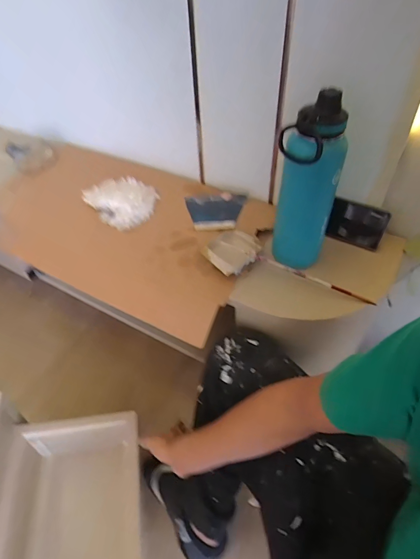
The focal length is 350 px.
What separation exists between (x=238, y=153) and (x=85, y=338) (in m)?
0.73

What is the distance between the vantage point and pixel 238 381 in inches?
22.49

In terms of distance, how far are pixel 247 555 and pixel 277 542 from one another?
425mm

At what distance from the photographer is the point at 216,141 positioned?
75.1 cm

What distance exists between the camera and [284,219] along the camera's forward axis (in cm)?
64.3

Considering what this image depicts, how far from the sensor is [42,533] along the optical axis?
2.421ft

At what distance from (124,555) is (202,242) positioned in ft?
2.29

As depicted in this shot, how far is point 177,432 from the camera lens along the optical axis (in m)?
0.66

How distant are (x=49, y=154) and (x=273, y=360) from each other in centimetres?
75.4

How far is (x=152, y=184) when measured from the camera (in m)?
0.83

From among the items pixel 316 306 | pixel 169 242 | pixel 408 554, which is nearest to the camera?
pixel 408 554

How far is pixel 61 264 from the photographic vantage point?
2.427 feet

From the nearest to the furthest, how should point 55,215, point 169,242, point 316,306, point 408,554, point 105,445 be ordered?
1. point 408,554
2. point 316,306
3. point 169,242
4. point 55,215
5. point 105,445

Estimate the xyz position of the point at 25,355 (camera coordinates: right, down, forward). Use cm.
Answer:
(-58.3, 24.1, 110.2)

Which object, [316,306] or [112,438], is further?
[112,438]

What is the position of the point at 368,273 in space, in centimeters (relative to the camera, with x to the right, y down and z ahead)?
(32.5, -1.2, 71.2)

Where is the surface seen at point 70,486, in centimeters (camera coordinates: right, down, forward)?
(-32.6, 48.3, 81.1)

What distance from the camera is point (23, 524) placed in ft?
2.40

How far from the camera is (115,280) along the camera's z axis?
699 millimetres

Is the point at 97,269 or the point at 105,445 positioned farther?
the point at 105,445

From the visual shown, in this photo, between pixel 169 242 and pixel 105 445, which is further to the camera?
pixel 105 445

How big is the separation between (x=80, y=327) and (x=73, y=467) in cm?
40.7

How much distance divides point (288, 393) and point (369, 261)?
1.218ft
